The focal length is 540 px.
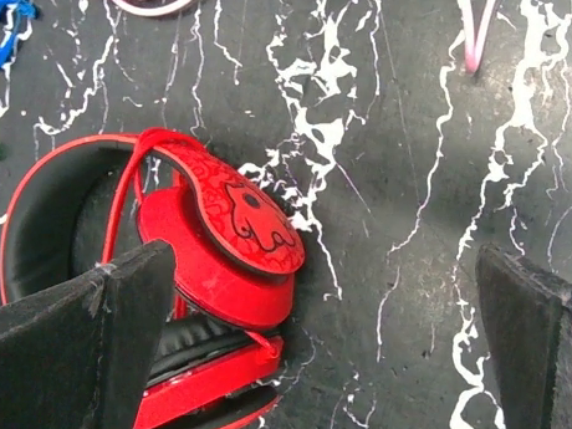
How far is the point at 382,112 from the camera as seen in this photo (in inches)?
10.70

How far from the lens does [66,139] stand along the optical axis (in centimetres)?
35.3

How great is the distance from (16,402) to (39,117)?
31.2 cm

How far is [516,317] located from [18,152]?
34.7 centimetres

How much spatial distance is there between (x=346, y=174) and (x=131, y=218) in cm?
14.0

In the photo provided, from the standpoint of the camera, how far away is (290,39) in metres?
0.286

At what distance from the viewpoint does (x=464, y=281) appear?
26.7 centimetres

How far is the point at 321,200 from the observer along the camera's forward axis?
29.2 cm

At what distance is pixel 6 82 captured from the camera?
36.7 cm

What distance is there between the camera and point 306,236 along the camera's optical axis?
11.72 inches

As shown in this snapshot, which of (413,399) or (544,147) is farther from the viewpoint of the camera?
(413,399)

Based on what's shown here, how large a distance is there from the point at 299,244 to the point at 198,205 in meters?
0.056

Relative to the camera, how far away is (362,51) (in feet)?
0.891

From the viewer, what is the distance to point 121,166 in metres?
0.334

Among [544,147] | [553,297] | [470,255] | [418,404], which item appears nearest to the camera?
[553,297]

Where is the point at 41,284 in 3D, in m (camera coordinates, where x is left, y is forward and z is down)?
(0.147, 0.348, 0.042)

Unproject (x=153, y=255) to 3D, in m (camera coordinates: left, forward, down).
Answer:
(0.032, 0.140, 0.010)

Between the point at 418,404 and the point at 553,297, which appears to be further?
the point at 418,404

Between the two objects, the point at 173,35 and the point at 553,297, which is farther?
the point at 173,35

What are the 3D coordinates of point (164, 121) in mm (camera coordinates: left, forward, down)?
(70, 323, -55)

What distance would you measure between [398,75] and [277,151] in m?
0.077

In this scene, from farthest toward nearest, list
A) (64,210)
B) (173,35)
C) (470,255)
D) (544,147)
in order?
(64,210) > (173,35) > (470,255) > (544,147)

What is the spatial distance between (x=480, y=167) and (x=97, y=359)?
0.203 m
